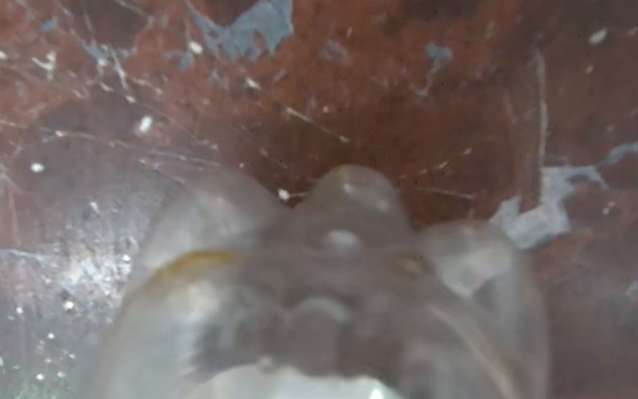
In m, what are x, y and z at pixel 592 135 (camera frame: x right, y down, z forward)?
(0.051, -0.011, 0.087)

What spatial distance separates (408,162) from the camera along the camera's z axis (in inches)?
3.61

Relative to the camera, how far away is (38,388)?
12.1 centimetres

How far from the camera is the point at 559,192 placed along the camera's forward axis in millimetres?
91

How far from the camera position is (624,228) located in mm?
92

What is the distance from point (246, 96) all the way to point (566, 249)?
0.07 metres

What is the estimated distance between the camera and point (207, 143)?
9.4 centimetres

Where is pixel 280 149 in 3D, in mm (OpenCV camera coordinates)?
(-8, -9, 93)

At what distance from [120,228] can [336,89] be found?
54mm

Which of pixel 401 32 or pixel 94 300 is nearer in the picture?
pixel 401 32

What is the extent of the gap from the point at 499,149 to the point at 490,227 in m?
0.01

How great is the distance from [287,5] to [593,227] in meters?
0.07

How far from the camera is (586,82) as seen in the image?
84 millimetres

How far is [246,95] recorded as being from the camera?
90 millimetres

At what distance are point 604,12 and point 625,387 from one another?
3.04 inches

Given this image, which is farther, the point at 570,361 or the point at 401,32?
the point at 570,361

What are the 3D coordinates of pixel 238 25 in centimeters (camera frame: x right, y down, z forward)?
(-1.4, -2.9, 8.6)

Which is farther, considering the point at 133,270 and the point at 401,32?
the point at 133,270

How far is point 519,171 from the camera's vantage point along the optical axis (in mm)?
90

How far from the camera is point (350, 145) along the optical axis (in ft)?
0.30

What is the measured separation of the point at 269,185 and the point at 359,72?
2.8 centimetres
